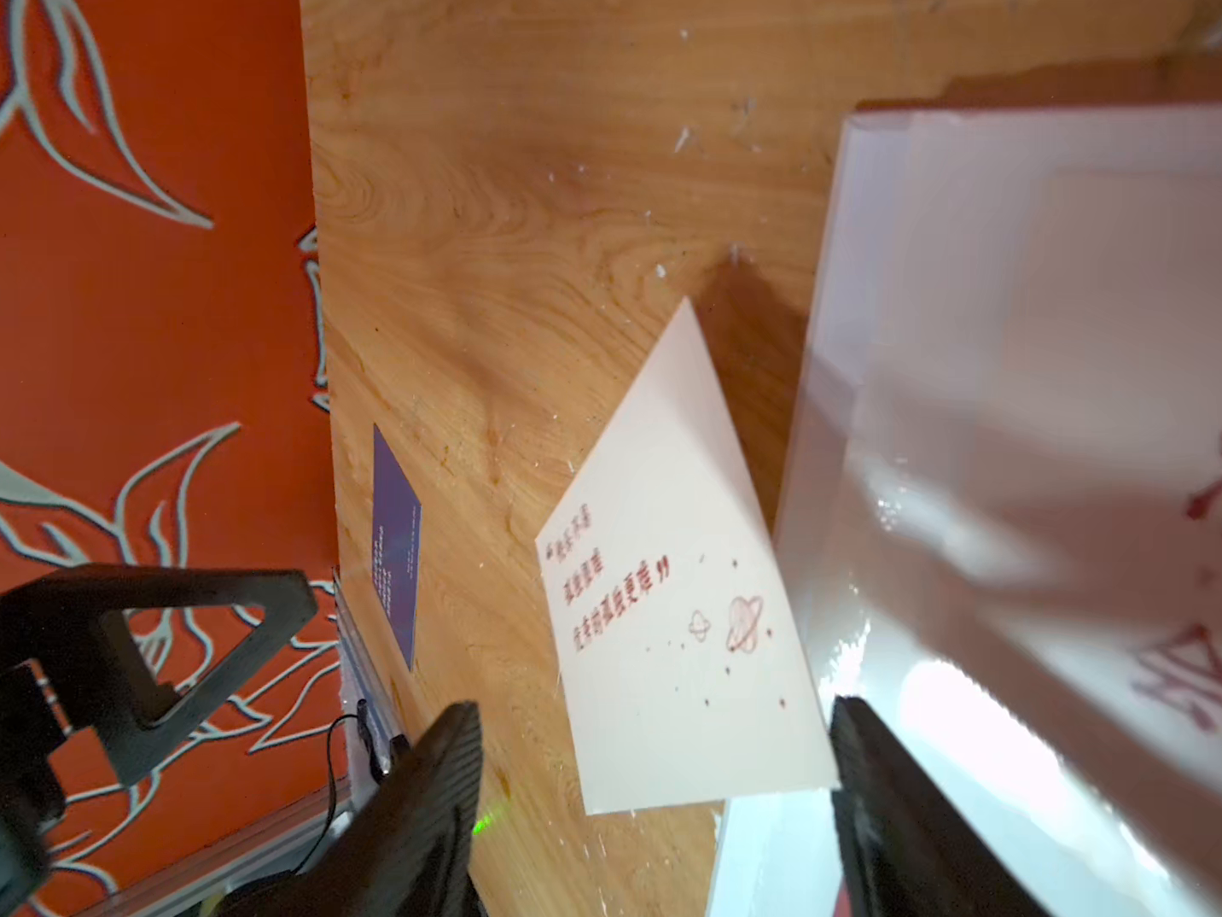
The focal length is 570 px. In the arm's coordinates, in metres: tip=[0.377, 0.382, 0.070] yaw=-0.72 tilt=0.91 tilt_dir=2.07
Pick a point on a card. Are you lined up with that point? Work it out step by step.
Card: pixel (695, 715)
Spot straight below the gripper: (763, 675)
Offset right in the image ≈ -0.020 m
Offset up in the image ≈ -0.021 m
Image right, in the arm's axes = (cos(yaw), sin(yaw)) = (cos(-0.72), sin(-0.72)) = (0.752, -0.659)
Image up, in the arm's axes = (-sin(yaw), cos(yaw)) = (0.659, 0.752)
Move = offset right × image right + offset up × image up = -0.020 × (0.752, -0.659) + (-0.021) × (0.659, 0.752) = (-0.029, -0.003) m
Goal = tip + move = (0.377, 0.382) + (-0.029, -0.003) = (0.348, 0.379) m
Distance to move = √((-0.029)² + (-0.003)²) = 0.029 m
Lined up (within 0.02 m)? 0.029 ≥ 0.02, so no
